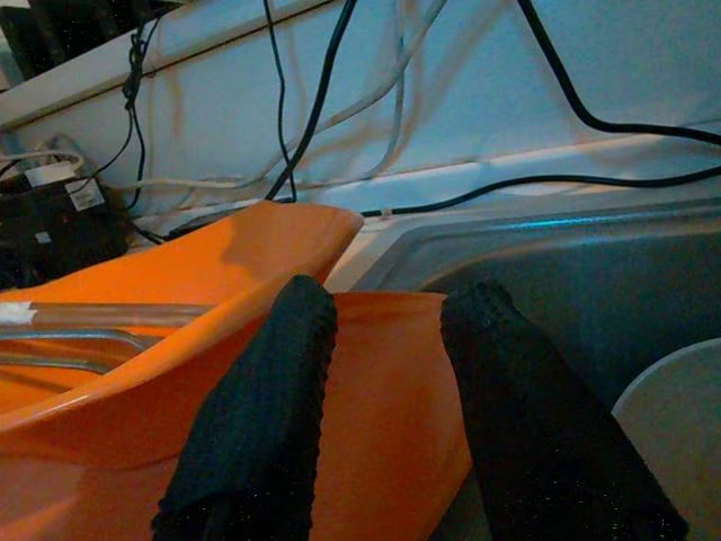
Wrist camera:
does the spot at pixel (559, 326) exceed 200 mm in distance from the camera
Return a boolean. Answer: true
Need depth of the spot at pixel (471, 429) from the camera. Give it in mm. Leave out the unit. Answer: 83
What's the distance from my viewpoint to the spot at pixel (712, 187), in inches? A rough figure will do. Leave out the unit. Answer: 12
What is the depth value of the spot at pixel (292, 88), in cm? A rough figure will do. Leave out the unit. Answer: 44
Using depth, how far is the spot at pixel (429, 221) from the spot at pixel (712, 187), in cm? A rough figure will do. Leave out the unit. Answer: 20
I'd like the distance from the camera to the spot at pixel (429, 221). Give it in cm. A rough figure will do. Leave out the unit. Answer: 40
